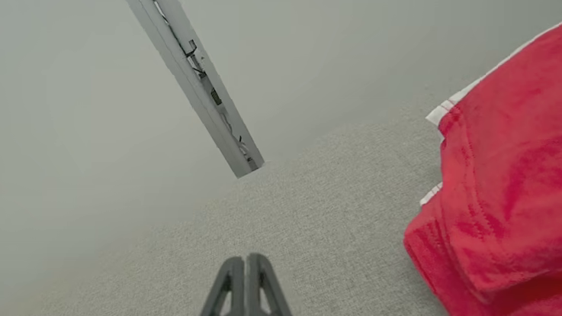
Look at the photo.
the surface at 277,121 camera range (mm) ... 716
the surface at 490,265 depth (from camera) (mm) ... 151
estimated depth of the surface at 383,153 (mm) ... 329
true distance the surface at 361,27 to the surface at 414,36 (mm) ... 91
measured distance the surface at 323,72 to the surface at 277,121 (mm) ... 117
true distance the surface at 167,128 to the surface at 490,265 (mm) ... 620
range to the surface at 323,72 (mm) ... 686
camera depth of the surface at 167,128 (mm) ... 690
